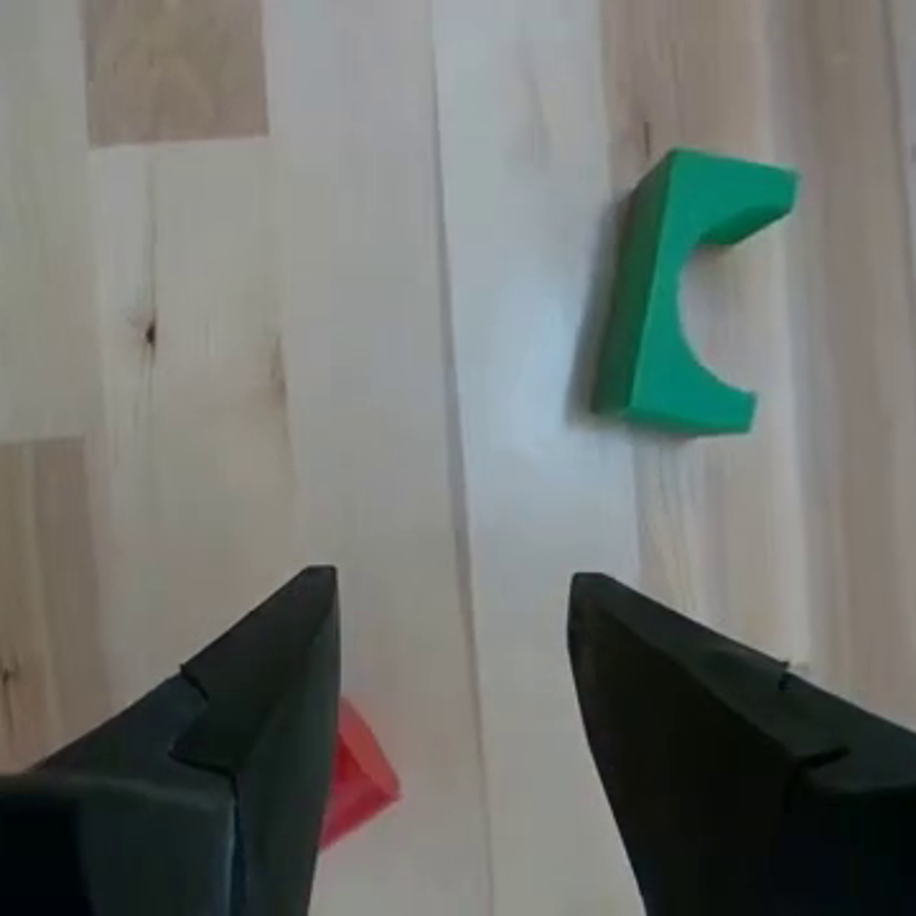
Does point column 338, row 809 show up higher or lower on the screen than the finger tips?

lower

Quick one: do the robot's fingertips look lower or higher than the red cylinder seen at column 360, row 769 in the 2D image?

higher

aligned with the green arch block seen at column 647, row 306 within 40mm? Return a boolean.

false

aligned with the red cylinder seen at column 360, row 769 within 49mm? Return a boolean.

false

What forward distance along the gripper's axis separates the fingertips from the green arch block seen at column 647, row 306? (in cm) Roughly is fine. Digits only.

9

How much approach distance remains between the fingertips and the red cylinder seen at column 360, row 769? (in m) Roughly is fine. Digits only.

0.05

